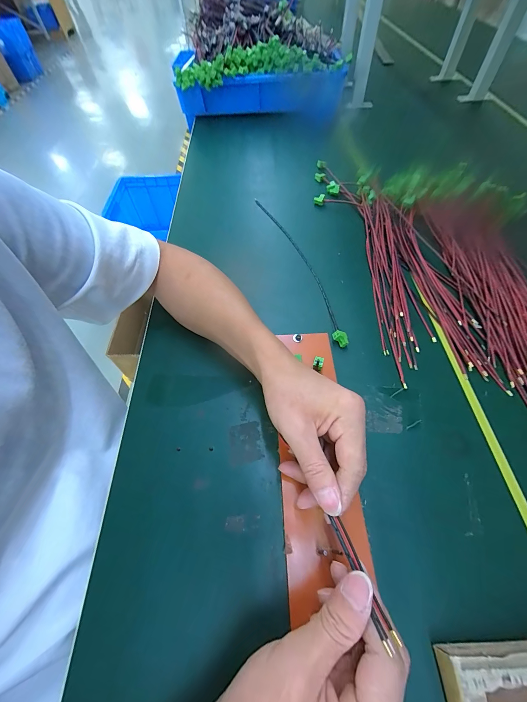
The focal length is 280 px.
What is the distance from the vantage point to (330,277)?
1.416 feet

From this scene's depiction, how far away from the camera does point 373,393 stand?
1.050ft

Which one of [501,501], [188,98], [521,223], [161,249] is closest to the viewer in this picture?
[501,501]

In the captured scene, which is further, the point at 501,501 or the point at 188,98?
the point at 188,98

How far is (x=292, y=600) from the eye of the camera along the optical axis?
0.717 feet

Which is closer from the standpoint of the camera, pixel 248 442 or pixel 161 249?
pixel 248 442

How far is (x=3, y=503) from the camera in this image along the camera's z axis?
0.21 m

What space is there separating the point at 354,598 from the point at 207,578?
0.438ft

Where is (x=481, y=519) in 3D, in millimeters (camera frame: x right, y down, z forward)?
(199, 154, 252)

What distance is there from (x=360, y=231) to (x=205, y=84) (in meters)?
0.60

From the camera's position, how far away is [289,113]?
2.267ft

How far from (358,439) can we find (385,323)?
21.1 centimetres

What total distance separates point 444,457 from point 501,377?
0.420 feet

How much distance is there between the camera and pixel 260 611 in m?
0.22

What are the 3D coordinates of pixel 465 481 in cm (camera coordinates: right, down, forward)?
(19.7, 12.8, 26.9)

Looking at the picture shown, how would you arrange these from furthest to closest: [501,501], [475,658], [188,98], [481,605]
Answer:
1. [188,98]
2. [501,501]
3. [481,605]
4. [475,658]

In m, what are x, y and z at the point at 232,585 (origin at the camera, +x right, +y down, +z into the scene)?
(-0.026, 0.197, 0.232)

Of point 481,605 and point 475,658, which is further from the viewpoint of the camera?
point 481,605

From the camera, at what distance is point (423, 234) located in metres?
0.44

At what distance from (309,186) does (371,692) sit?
68.5 centimetres

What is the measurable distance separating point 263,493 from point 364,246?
15.43 inches

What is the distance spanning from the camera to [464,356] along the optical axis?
0.34 metres

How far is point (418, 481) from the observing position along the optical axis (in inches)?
10.68
